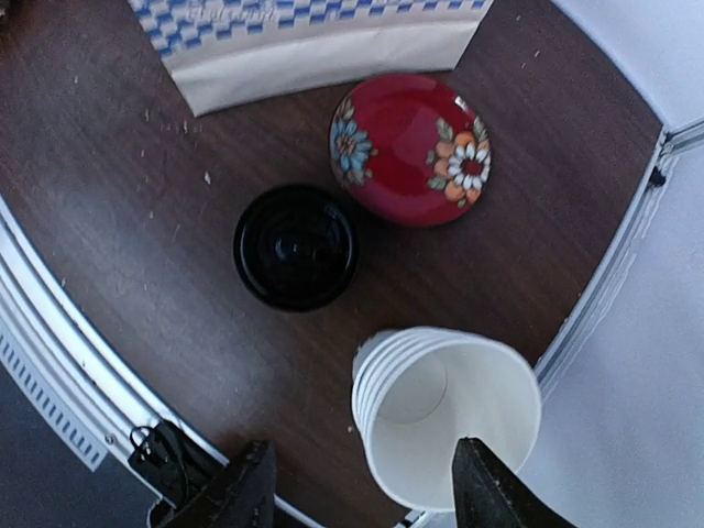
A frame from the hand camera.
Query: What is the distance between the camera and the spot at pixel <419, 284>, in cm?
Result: 33.9cm.
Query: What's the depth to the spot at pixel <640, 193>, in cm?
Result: 40.0cm.
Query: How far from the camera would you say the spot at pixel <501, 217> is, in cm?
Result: 35.7cm.
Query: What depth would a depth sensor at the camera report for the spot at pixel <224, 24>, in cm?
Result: 21.7cm.
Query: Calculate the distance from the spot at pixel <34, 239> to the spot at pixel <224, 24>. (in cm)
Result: 29.2cm.
